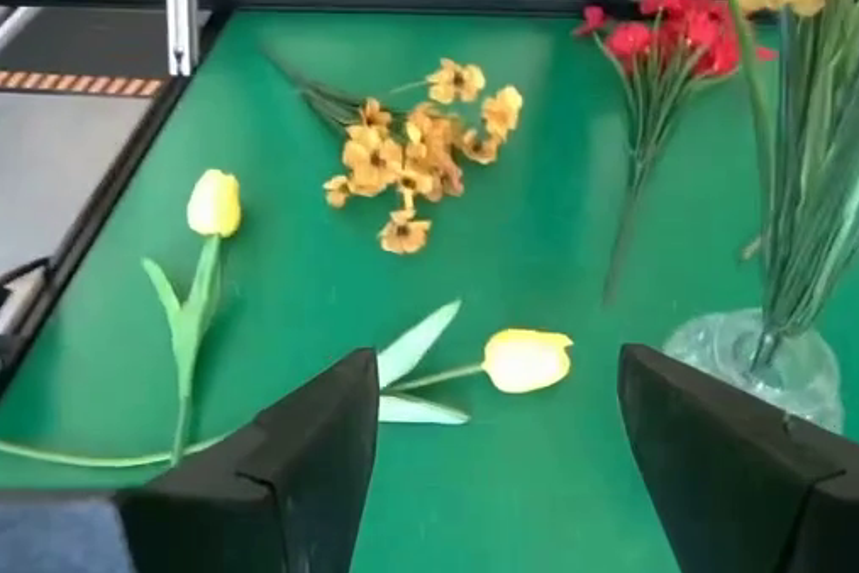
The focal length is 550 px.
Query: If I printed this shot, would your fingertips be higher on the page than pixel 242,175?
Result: No.
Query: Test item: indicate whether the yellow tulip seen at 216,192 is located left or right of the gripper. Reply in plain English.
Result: Left, that's it.
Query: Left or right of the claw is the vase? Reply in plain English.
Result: The answer is right.
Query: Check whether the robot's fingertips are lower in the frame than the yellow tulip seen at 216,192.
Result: Yes.
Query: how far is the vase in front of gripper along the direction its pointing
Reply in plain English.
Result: Estimated 0.085 meters.
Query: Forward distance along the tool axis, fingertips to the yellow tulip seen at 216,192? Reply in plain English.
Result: 0.268 meters more.
